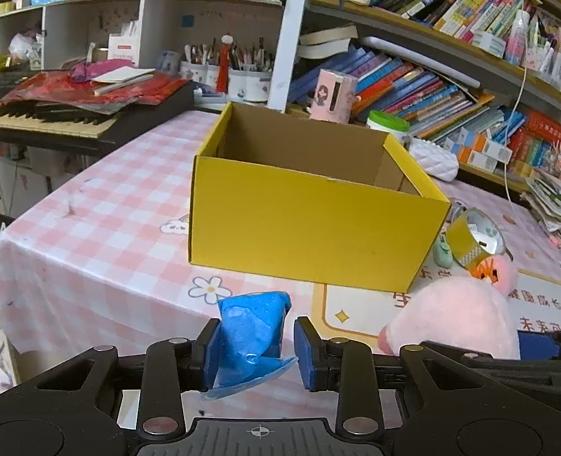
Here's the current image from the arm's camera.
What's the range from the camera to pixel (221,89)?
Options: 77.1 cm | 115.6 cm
77.1 cm
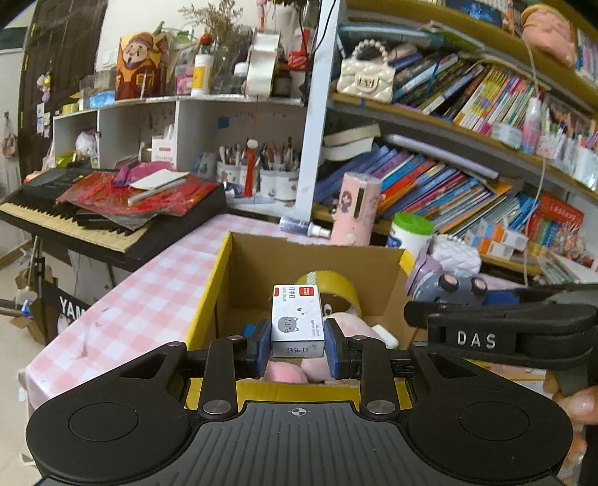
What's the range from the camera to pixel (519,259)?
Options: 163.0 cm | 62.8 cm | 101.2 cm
62.8 cm
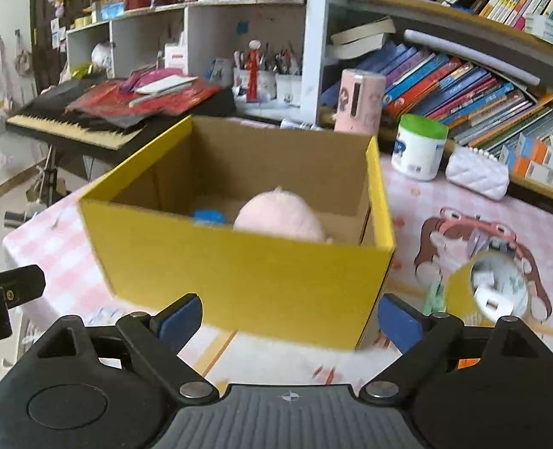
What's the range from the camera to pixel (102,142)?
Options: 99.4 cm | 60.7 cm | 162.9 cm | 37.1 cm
60.7 cm
